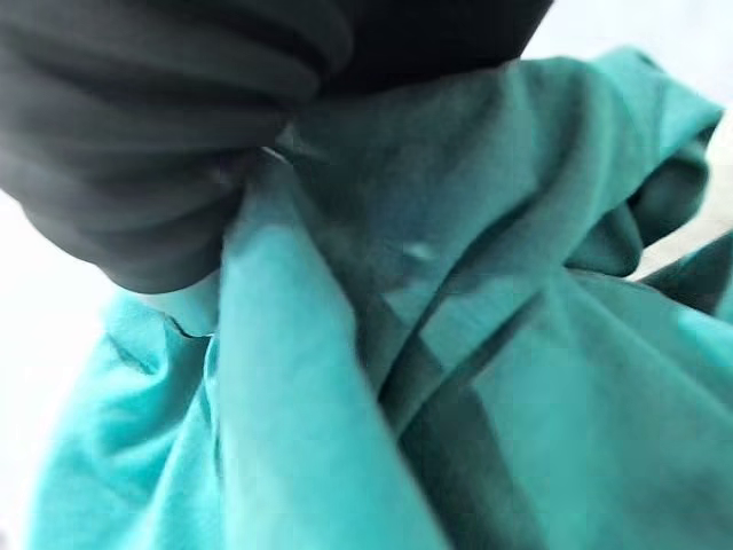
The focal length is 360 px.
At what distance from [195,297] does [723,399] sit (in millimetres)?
112

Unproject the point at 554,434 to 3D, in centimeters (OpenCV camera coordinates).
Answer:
(3.9, 2.7, 6.8)

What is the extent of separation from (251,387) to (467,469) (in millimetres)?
41

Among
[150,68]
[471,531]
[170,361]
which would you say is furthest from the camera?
[170,361]

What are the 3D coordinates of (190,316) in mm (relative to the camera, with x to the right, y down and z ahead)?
(-35, 6, 80)

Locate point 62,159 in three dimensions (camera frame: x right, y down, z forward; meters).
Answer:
(-0.038, -0.017, 0.048)

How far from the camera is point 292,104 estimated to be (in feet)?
0.215

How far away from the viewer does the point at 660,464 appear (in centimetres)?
6.6

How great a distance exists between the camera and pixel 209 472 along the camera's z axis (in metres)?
0.076

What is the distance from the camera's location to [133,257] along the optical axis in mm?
64

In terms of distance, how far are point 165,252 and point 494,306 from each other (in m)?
0.063

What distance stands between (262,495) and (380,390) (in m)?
0.029

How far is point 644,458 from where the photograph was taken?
6.7cm

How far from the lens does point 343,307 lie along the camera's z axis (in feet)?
0.203

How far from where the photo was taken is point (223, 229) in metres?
0.067

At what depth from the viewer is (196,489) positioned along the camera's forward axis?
0.075m

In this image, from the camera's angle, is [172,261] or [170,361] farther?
[170,361]

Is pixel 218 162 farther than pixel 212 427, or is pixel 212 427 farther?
pixel 212 427

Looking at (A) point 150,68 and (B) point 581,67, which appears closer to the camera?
(A) point 150,68

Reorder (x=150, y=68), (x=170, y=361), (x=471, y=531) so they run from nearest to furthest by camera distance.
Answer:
(x=150, y=68) → (x=471, y=531) → (x=170, y=361)

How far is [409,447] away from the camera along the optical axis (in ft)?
0.223
